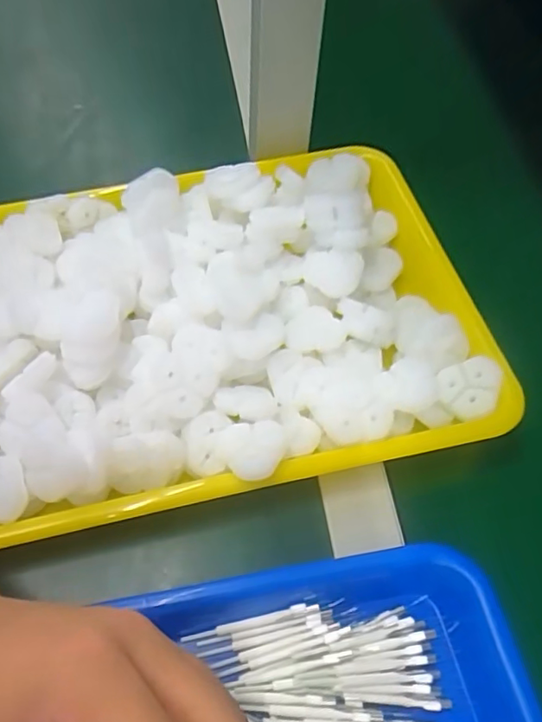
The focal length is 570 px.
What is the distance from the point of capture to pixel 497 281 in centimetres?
102.5

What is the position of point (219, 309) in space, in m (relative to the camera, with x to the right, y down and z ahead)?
(-0.030, -0.027, 0.333)

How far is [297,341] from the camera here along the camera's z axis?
34.8 centimetres

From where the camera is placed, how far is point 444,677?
0.853ft

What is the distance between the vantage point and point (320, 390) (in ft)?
1.073

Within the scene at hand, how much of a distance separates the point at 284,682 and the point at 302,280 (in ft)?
0.809

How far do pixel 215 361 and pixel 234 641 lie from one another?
0.151m

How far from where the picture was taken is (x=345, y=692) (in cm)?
24.5

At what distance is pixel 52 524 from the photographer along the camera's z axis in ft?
0.896

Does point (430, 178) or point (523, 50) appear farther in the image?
point (430, 178)

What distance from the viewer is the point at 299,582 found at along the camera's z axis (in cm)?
26.6

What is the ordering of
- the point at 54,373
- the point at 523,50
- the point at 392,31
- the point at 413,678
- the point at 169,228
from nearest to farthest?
1. the point at 413,678
2. the point at 54,373
3. the point at 169,228
4. the point at 523,50
5. the point at 392,31

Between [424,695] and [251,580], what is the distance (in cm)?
9.6

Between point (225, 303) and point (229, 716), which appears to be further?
point (225, 303)

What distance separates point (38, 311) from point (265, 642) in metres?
0.229

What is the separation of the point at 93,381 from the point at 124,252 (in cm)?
8.4

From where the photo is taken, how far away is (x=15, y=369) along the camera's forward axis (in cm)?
32.5

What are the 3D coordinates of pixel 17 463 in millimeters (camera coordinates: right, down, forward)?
(-134, 54, 284)

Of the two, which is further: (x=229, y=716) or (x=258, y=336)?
(x=258, y=336)

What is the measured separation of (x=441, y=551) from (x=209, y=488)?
12.1cm

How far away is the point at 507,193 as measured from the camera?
89.6 cm

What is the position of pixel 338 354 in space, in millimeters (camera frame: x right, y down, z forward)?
(39, -2, 348)

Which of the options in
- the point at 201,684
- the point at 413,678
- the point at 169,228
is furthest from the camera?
the point at 169,228
